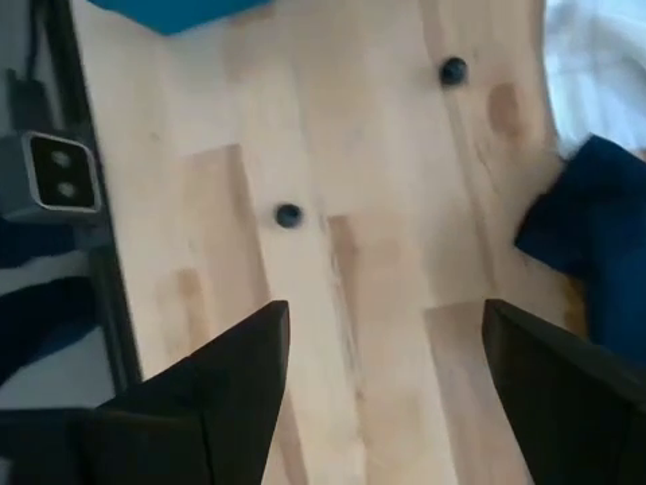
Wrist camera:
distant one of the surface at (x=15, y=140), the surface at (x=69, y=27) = The surface at (x=69, y=27)
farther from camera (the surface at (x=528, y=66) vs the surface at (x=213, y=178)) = The surface at (x=213, y=178)
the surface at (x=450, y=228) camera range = 24.4 centimeters
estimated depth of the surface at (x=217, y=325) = 27.2 centimeters
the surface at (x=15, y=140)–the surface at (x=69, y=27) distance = 10.5 centimeters
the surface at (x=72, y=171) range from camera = 25.8 centimeters
